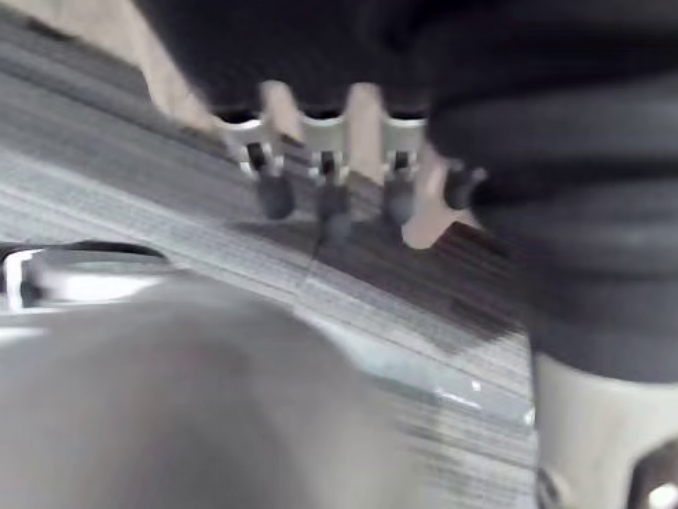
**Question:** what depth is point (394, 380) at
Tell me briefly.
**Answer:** Roughly 0.670 meters.

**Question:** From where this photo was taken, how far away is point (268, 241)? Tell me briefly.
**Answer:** 0.644 meters, roughly.

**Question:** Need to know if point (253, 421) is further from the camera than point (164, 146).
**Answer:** No

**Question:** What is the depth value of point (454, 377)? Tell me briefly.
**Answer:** Point (454, 377) sits about 0.696 meters away.

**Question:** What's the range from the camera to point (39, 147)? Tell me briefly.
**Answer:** Around 0.578 meters.

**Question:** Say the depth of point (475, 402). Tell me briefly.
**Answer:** 0.700 meters from the camera.

